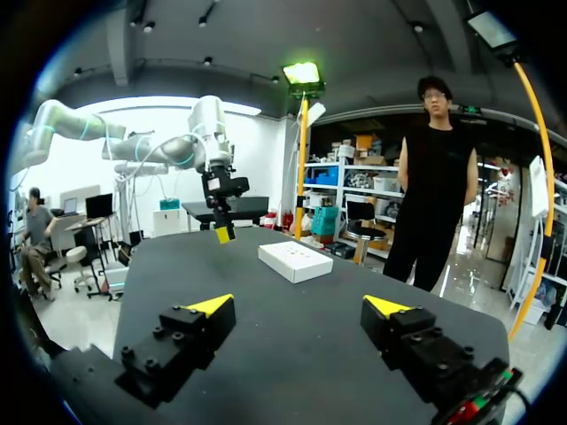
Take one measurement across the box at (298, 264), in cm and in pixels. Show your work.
True size ≈ 21.8 cm
Endpoints: (259, 246), (322, 275)
Apparent size = √((322 − 259)² + (275 − 246)²) = 69 px
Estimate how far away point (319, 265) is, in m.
0.509
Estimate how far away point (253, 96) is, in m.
2.888
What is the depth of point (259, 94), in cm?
291.9
